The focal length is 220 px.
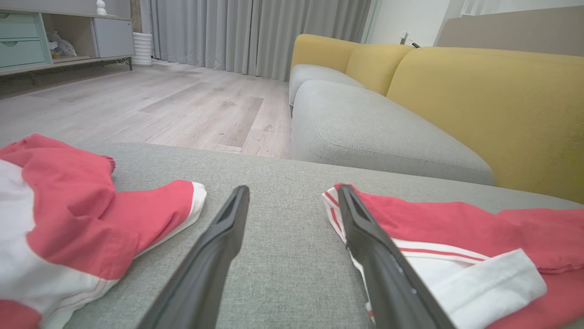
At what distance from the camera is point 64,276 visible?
11.8 centimetres

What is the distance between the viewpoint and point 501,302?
150 millimetres

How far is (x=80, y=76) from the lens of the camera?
1.848m

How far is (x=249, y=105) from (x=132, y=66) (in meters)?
1.699

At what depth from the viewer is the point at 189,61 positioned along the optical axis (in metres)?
3.255

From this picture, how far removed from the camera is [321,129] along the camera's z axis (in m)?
0.650

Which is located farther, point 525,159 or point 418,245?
point 525,159

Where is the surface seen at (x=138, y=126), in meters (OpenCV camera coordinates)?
(-0.849, -0.263, 1.213)

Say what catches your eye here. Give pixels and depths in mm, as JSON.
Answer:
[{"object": "wood floor", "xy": [182, 100], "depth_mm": 1734}]

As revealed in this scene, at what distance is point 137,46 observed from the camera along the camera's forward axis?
243.9 centimetres

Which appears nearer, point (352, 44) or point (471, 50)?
point (471, 50)

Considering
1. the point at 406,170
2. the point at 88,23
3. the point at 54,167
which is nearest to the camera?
the point at 54,167

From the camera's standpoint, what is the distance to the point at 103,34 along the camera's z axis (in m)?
1.842

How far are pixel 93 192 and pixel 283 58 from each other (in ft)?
11.724

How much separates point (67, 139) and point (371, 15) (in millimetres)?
3410

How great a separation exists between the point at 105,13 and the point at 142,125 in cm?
178.2

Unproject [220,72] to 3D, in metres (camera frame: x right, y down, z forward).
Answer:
(-0.992, -1.404, 3.059)

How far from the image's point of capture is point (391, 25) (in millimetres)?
2263
